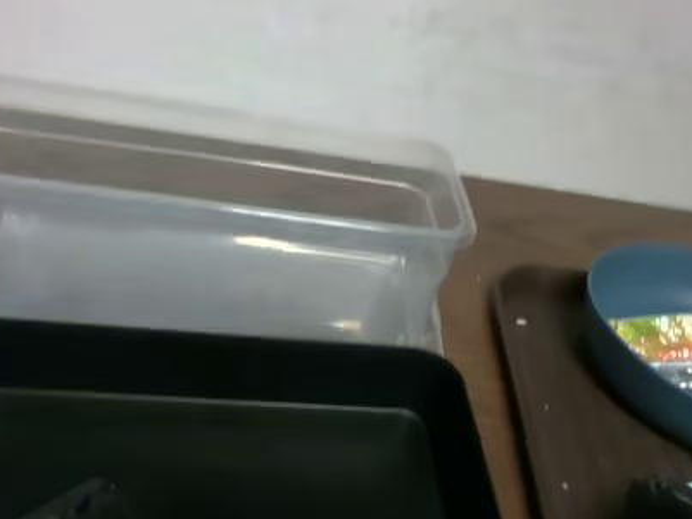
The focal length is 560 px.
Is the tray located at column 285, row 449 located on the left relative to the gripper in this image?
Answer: Yes.
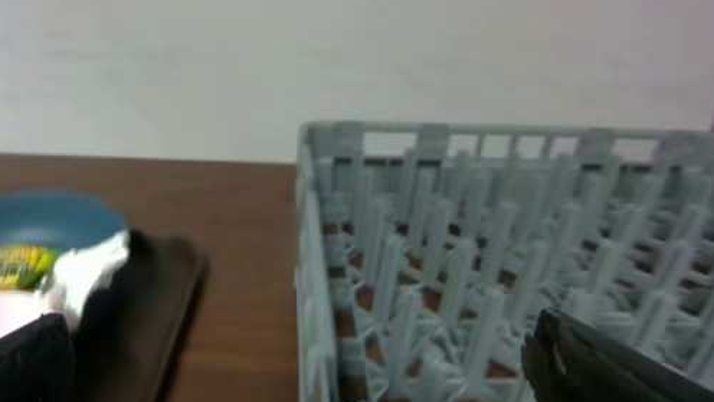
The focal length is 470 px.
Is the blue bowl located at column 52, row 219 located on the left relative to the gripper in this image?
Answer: Yes.
